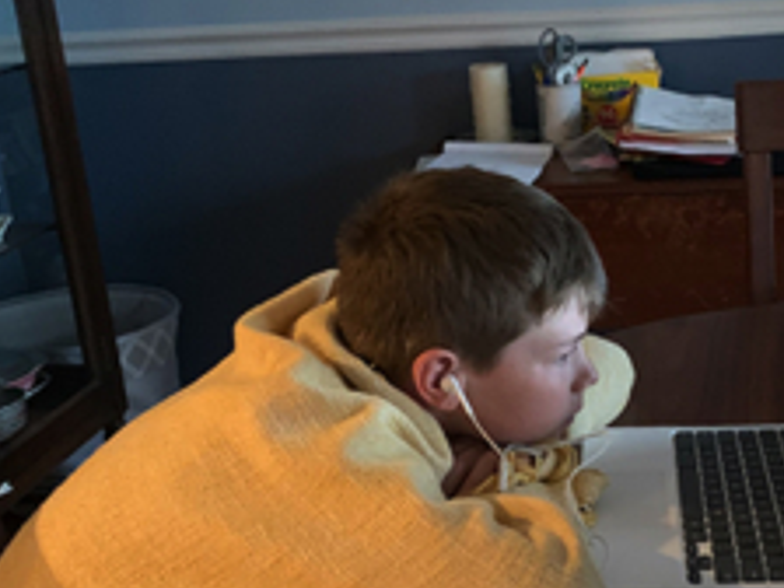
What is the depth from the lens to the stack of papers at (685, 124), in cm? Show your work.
Opposite edges: (619, 132), (736, 136)
Real size parallel to the image plane ≈ 23.3 cm
Apparent size = sqrt((736 - 619)^2 + (136 - 132)^2) = 117 px
Focal length ≈ 1180 px
Depth = focal length * real size / apparent size = 1180 * 23.3 / 117 = 235.0 cm
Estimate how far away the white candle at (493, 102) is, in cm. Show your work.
Opposite edges: (487, 62), (493, 142)
Real size parallel to the image plane ≈ 17.4 cm
Apparent size = sqrt((493 - 487)^2 + (142 - 62)^2) = 80 px
Depth = focal length * real size / apparent size = 1180 * 17.4 / 80 = 256.6 cm
